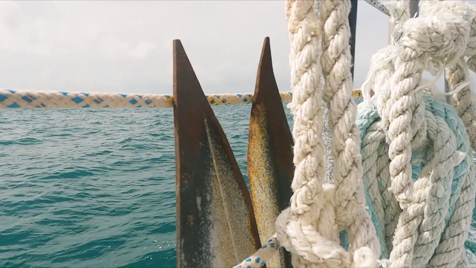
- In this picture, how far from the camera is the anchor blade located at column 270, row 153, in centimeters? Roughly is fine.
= 48
